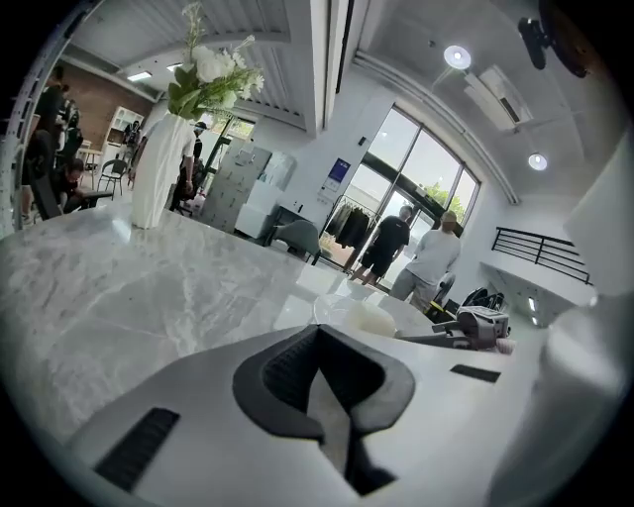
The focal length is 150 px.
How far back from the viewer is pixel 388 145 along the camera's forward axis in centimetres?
295.8

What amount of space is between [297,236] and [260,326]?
1.385 metres

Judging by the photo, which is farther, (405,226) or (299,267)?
(405,226)

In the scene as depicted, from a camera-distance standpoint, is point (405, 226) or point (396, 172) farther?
point (396, 172)

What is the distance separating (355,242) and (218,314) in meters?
2.962

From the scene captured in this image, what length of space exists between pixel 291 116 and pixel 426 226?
164.35 inches

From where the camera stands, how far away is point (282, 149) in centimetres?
277.4

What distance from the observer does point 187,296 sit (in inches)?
6.17

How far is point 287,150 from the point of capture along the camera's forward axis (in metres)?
2.781

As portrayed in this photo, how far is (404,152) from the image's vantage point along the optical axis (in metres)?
2.998

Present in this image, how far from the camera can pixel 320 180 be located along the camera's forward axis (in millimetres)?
2927

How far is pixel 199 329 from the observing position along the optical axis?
0.432 ft

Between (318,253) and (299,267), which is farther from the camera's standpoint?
(318,253)

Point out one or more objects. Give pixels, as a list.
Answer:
- plate (350, 314)

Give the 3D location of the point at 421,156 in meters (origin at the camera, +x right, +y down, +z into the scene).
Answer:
(2.695, -2.498, 3.007)

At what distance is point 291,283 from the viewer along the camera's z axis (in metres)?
0.337

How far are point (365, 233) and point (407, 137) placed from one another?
9.427 ft

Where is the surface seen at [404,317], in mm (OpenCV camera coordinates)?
(330, 241, 493)
